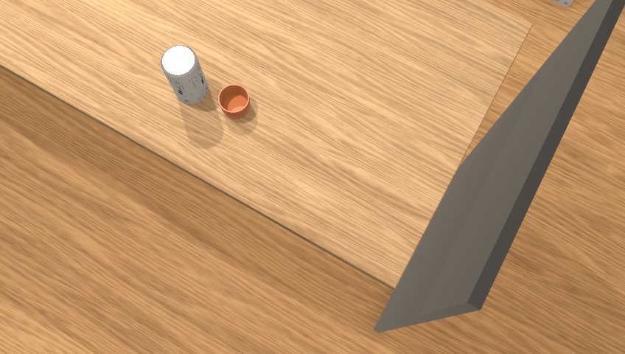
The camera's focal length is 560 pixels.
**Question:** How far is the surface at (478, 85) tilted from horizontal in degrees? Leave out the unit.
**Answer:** 0

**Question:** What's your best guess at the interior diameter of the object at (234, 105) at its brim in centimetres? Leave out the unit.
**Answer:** 5.5

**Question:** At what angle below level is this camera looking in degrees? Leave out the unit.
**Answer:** 73

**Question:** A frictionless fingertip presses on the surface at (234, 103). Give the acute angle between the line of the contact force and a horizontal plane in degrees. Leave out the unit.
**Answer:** 90

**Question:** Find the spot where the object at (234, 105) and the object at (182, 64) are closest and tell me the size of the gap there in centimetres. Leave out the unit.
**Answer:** 3.4

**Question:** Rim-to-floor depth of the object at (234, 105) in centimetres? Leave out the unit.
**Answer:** 3.8

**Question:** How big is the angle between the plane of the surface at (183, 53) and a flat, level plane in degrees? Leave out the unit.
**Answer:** 0

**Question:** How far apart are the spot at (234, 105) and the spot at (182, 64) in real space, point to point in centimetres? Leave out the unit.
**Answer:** 14.5

